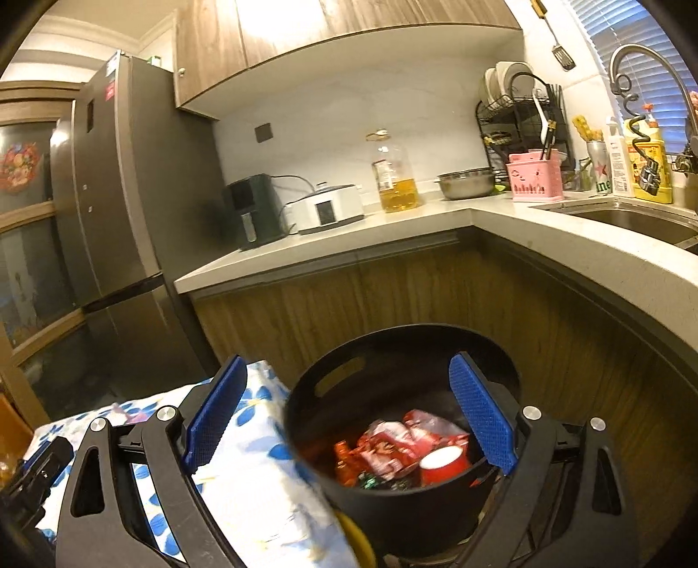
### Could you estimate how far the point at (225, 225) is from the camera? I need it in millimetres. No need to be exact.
1199 millimeters

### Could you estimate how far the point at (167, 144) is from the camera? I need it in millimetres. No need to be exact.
798 millimeters

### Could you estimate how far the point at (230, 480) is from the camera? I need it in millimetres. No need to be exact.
227 millimeters

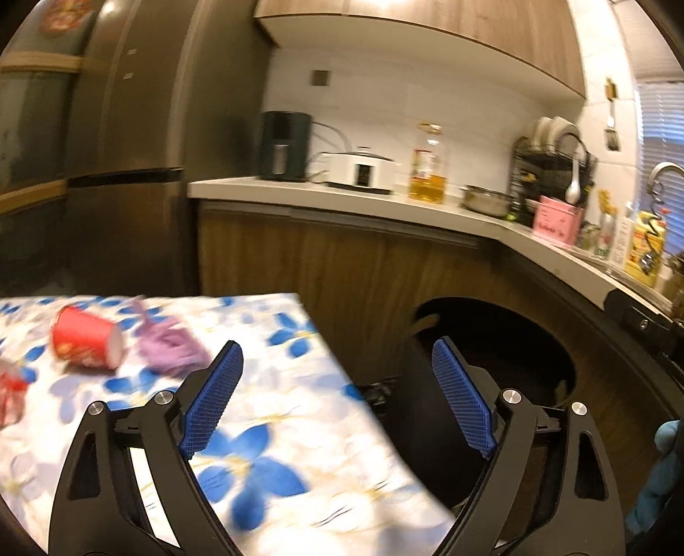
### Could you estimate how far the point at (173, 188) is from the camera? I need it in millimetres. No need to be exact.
649 millimeters

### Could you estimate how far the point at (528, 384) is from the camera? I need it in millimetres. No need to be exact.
296 millimeters

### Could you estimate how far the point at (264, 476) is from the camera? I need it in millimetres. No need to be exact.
161 millimeters

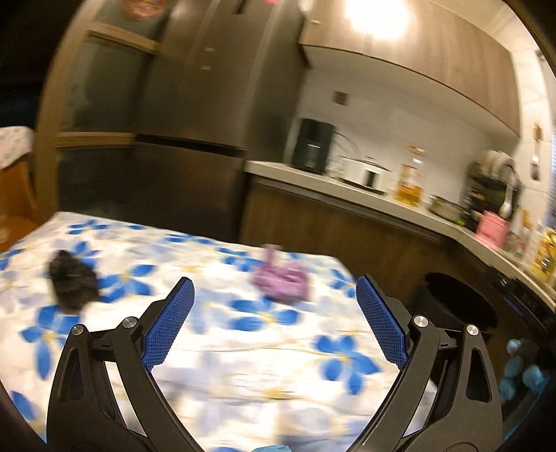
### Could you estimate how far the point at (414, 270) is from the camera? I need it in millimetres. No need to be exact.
783 millimeters

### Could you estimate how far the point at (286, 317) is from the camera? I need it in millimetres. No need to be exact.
272 millimeters

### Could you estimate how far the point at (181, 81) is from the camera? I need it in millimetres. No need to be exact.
761 millimeters

